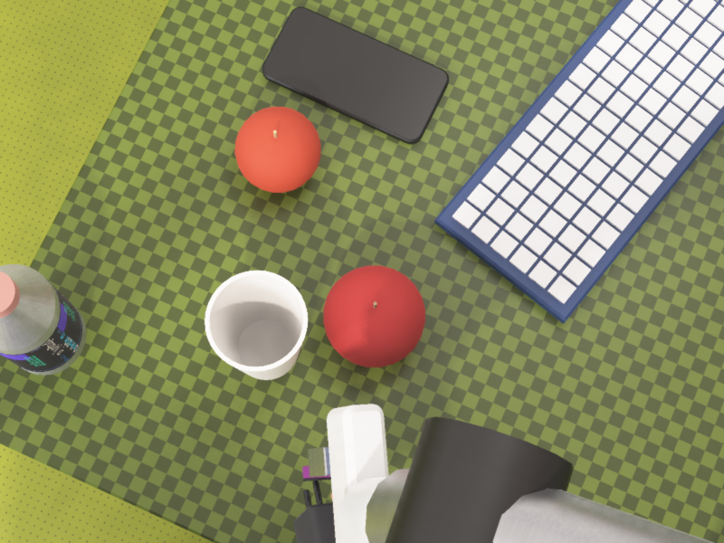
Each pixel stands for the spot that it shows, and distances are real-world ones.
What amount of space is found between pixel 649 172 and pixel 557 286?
0.121 m

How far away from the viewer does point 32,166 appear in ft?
6.199

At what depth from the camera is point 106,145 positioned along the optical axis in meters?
1.041

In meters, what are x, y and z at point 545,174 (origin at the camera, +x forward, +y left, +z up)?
(1.023, -0.146, 0.078)

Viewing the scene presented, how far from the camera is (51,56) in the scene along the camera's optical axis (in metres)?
1.931

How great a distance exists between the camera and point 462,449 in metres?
0.655

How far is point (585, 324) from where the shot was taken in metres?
1.008

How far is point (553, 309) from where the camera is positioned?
99.7 centimetres

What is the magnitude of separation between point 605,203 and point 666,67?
0.129 metres

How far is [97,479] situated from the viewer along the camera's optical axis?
38.49 inches

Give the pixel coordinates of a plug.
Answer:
(315, 519)

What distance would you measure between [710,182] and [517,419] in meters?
0.252

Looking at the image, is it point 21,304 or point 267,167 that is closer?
point 21,304

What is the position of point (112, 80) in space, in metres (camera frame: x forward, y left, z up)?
(1.922, 0.375, 0.286)

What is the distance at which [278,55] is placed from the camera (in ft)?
3.450

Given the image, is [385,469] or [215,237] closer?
[385,469]

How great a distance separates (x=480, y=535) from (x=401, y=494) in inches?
2.34

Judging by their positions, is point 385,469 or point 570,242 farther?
point 570,242

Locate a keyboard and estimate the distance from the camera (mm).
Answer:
[596,150], 1028 mm
